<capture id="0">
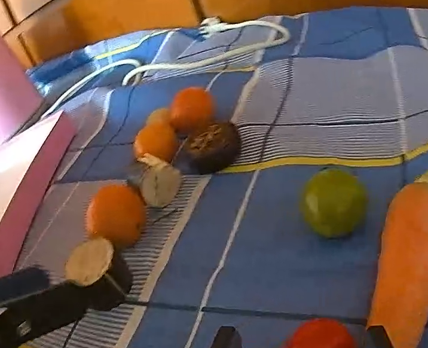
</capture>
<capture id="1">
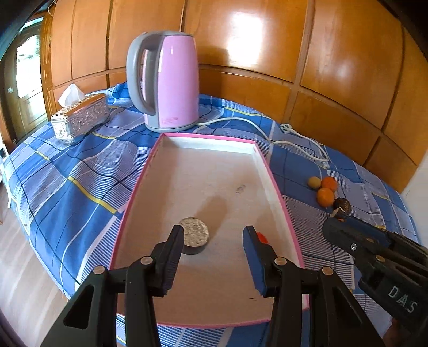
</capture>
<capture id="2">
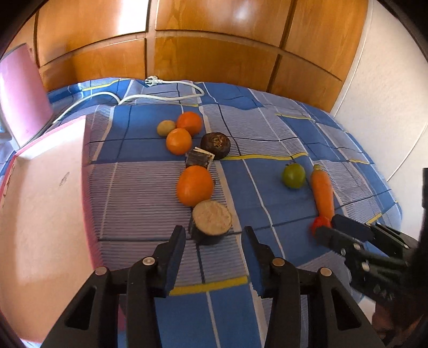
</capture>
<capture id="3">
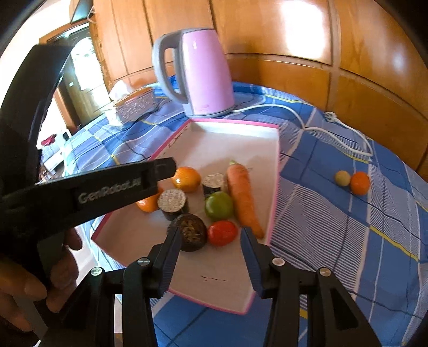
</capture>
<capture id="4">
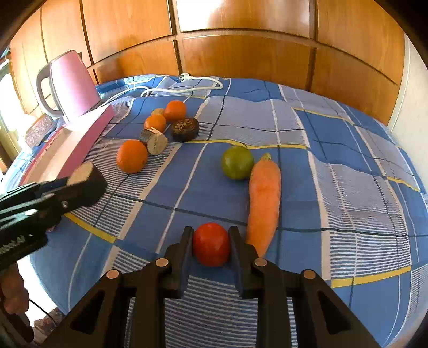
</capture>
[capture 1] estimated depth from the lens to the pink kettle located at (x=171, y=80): 277 millimeters
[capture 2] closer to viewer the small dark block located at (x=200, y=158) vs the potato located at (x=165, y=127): the small dark block
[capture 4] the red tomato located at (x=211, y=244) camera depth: 100 millimeters
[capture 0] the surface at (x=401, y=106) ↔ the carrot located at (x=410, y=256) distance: 151 millimeters
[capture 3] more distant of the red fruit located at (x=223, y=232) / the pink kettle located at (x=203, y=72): the pink kettle
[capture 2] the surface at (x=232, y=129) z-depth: 266 millimeters
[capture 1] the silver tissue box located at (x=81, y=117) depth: 300 millimeters
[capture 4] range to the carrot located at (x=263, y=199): 122 millimeters
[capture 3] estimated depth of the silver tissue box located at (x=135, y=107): 450 millimeters
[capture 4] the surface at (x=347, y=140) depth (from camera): 200 millimeters
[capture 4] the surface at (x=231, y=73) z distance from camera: 387 millimeters
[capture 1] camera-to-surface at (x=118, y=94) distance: 528 millimeters
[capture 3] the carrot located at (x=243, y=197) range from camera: 177 millimeters
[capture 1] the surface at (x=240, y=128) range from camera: 391 millimeters
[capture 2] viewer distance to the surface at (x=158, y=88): 321 millimeters
